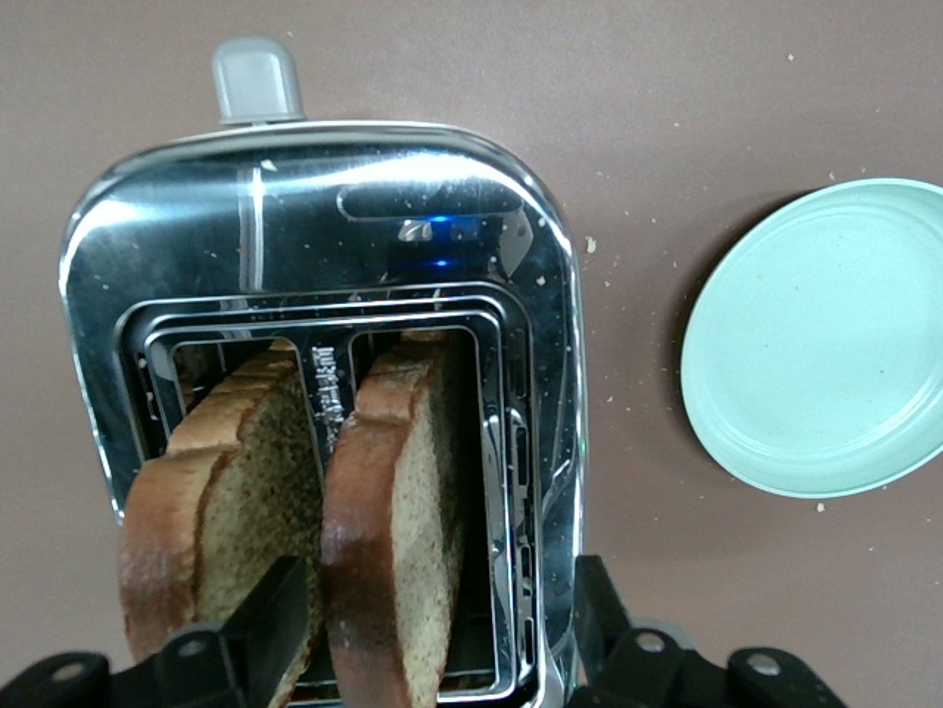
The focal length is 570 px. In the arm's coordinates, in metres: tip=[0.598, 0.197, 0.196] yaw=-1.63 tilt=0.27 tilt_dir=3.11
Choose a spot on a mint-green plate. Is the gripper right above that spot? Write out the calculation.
Mint-green plate: pixel (814, 353)
Spot straight below the gripper: (442, 546)
Error right in the picture ≈ 0.225 m
Error up in the picture ≈ -0.008 m (measured parallel to the ground, though from here the point appears above the landing spot)
Picture right, in the arm's axes = (cos(yaw), sin(yaw)) = (cos(-1.63), sin(-1.63)) = (-0.059, -0.998)
Picture up, in the arm's axes = (-sin(yaw), cos(yaw)) = (0.998, -0.059)
Move = error right × picture right + error up × picture up = 0.225 × (-0.059, -0.998) + (-0.008) × (0.998, -0.059) = (-0.021, -0.224) m
New position = tip + move = (0.598, 0.197) + (-0.021, -0.224) = (0.577, -0.027) m
Distance to move = √((-0.021)² + (-0.224)²) = 0.225 m
Lined up (within 0.02 m)? 0.225 ≥ 0.02, so no
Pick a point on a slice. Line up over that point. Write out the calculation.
Slice: pixel (227, 502)
Spot straight below the gripper: (442, 546)
Error right in the picture ≈ -0.057 m
Error up in the picture ≈ 0.028 m
Picture right, in the arm's axes = (cos(yaw), sin(yaw)) = (cos(-1.63), sin(-1.63)) = (-0.059, -0.998)
Picture up, in the arm's axes = (-sin(yaw), cos(yaw)) = (0.998, -0.059)
Move = error right × picture right + error up × picture up = -0.057 × (-0.059, -0.998) + 0.028 × (0.998, -0.059) = (0.031, 0.055) m
New position = tip + move = (0.598, 0.197) + (0.031, 0.055) = (0.629, 0.252) m
Distance to move = √(0.031² + 0.055²) = 0.063 m
Already lined up (within 0.02 m)? 0.063 ≥ 0.02, so no
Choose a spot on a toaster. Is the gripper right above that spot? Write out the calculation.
Toaster: pixel (326, 239)
Spot straight below the gripper: (442, 546)
Error right in the picture ≈ -0.028 m
Error up in the picture ≈ 0.094 m
Picture right, in the arm's axes = (cos(yaw), sin(yaw)) = (cos(-1.63), sin(-1.63)) = (-0.059, -0.998)
Picture up, in the arm's axes = (-sin(yaw), cos(yaw)) = (0.998, -0.059)
Move = error right × picture right + error up × picture up = -0.028 × (-0.059, -0.998) + 0.094 × (0.998, -0.059) = (0.095, 0.022) m
New position = tip + move = (0.598, 0.197) + (0.095, 0.022) = (0.693, 0.219) m
Distance to move = √(0.095² + 0.022²) = 0.098 m
Lined up (within 0.02 m)? 0.098 ≥ 0.02, so no
